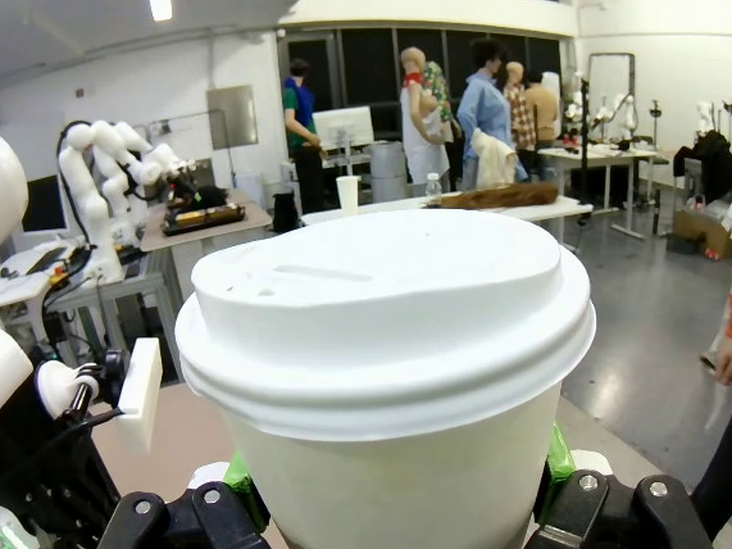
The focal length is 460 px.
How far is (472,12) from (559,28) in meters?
1.76

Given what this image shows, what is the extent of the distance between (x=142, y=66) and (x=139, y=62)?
3.12 inches

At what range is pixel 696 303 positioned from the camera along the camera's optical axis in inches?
109.65

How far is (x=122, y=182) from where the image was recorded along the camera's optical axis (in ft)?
8.34

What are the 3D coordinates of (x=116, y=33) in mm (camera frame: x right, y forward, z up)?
(-2798, 4241, 2721)

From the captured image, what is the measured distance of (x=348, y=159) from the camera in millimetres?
5001

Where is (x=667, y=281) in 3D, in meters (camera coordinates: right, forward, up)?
(2.380, 3.173, -0.033)

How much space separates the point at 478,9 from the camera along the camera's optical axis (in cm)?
624.5

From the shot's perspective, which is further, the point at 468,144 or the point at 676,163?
the point at 676,163

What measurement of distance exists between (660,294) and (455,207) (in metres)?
2.07

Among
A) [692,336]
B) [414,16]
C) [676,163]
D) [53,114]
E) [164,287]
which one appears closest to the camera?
[164,287]

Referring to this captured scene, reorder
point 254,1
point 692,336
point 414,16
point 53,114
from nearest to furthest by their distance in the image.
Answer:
point 692,336
point 254,1
point 53,114
point 414,16

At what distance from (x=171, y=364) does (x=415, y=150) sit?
213.8 centimetres

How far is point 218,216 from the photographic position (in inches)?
82.13

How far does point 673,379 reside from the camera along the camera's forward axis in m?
2.07

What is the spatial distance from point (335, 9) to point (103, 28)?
309.2 centimetres

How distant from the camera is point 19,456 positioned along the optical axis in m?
0.18

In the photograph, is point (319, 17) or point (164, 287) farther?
point (319, 17)

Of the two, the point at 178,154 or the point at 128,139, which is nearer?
the point at 128,139

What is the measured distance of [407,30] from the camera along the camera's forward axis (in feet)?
20.11

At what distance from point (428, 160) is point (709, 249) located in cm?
290.5

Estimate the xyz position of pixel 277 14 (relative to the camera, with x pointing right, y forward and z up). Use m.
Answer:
(-1.083, 5.056, 3.179)

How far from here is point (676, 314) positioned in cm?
267.3
